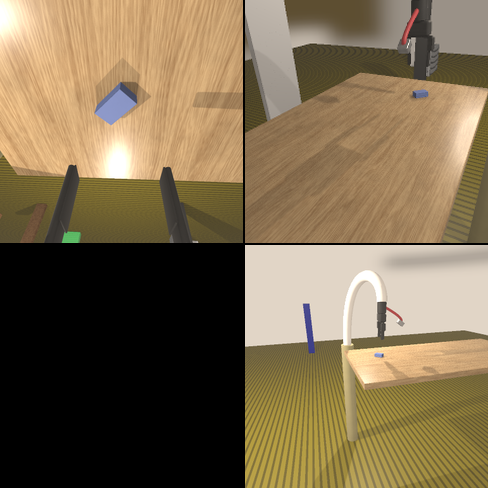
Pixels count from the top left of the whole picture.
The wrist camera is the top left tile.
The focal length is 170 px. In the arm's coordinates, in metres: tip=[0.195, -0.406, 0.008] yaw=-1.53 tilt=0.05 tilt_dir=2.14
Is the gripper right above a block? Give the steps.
Block: at (116, 104)
Going straight down, the gripper lands at: (124, 104)
Offset right in the picture ≈ -0.010 m
Offset up in the picture ≈ -0.001 m
Picture right, in the arm's axes = (cos(yaw), sin(yaw)) = (cos(-1.53), sin(-1.53)) = (0.041, -0.999)
Picture up, in the arm's axes = (-sin(yaw), cos(yaw)) = (0.999, 0.041)
Move = offset right × picture right + offset up × picture up = -0.010 × (0.041, -0.999) + (-0.001) × (0.999, 0.041) = (-0.001, 0.010) m
New position = tip + move = (0.195, -0.406) + (-0.001, 0.010) = (0.194, -0.396) m
Length of the move = √((-0.001)² + 0.010²) = 0.010 m
Lined up (within 0.02 m)? 0.010 < 0.02, so yes
